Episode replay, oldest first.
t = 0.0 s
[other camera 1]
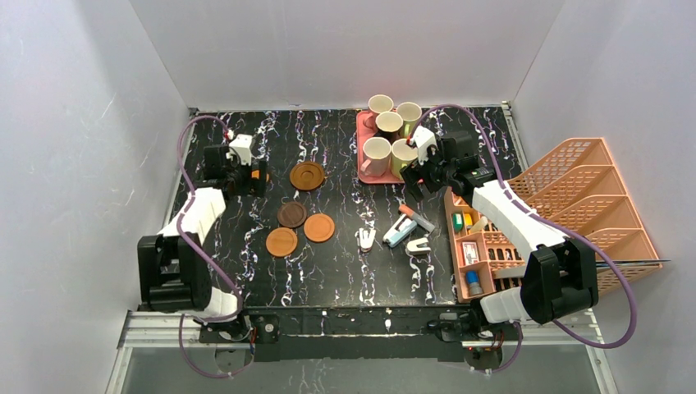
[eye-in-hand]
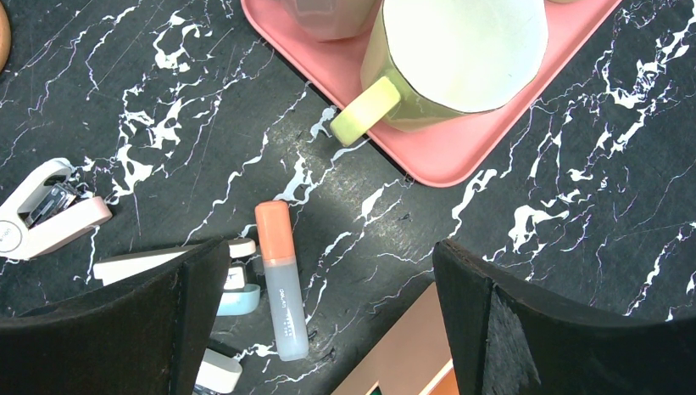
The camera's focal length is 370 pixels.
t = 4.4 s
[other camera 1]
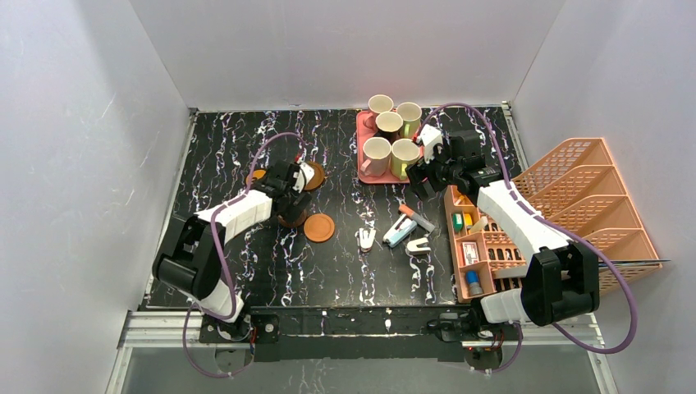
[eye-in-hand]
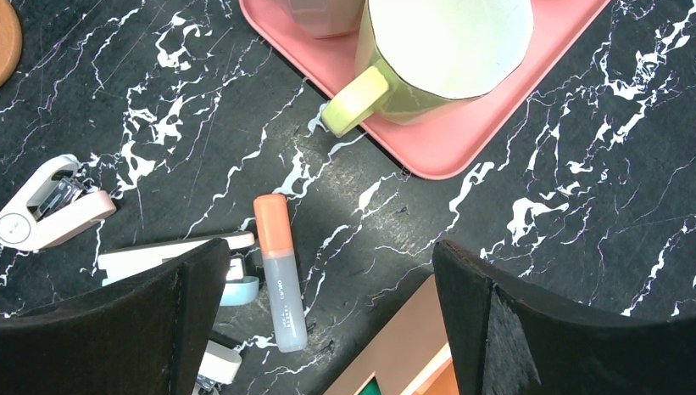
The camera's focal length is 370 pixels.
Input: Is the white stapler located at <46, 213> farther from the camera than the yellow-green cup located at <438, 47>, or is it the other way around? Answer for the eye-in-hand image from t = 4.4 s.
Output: white stapler
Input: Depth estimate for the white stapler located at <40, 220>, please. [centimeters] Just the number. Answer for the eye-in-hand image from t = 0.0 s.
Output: 23.8
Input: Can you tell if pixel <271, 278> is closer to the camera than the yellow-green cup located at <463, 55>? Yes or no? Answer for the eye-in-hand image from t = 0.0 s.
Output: no
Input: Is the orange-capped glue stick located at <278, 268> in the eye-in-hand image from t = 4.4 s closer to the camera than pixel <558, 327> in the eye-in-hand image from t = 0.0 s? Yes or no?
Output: no
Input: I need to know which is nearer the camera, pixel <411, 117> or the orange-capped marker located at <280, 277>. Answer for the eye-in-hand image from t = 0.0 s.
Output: pixel <411, 117>
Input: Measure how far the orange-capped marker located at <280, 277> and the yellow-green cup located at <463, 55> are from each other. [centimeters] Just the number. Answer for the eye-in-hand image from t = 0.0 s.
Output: 18.4
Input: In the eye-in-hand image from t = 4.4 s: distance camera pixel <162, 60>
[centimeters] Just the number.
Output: 27.5
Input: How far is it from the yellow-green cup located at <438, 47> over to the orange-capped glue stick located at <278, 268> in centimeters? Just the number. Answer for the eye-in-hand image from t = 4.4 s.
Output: 18.0
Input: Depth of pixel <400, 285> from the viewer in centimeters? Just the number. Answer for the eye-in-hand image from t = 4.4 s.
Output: 29.2
